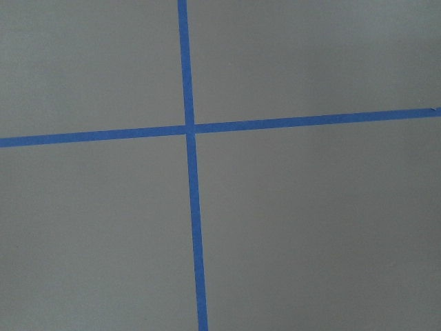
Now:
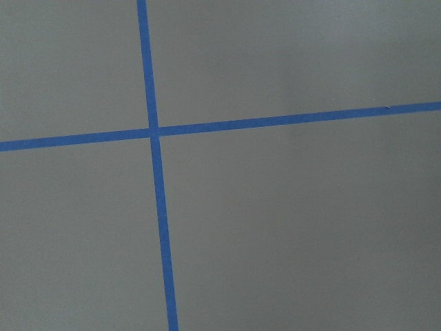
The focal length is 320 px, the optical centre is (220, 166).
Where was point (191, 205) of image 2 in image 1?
[224, 204]
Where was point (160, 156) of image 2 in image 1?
[195, 153]
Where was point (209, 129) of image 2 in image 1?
[245, 127]
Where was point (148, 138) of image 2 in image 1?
[184, 135]
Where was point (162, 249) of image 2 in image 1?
[194, 246]
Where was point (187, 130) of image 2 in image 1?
[223, 128]
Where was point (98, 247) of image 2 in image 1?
[132, 241]
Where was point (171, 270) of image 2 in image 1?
[203, 268]
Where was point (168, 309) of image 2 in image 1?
[198, 306]
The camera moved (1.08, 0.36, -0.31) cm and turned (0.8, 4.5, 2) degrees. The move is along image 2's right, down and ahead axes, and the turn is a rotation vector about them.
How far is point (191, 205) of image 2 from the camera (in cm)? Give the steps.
Match in image 1: (224, 204)
Lens distortion: small
Corrected for the turn = (224, 204) rotated by (-0.8, -4.5, -2) degrees = (200, 209)
Disparity in x = 200 - 191 = 9 px, too small to triangulate
Depth by eye ~ 34.5 cm
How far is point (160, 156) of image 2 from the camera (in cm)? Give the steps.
Match in image 1: (195, 153)
Lens distortion: small
Corrected for the turn = (195, 153) rotated by (-0.8, -4.5, -2) degrees = (169, 159)
Disparity in x = 169 - 160 = 9 px, too small to triangulate
Depth by eye ~ 34.6 cm
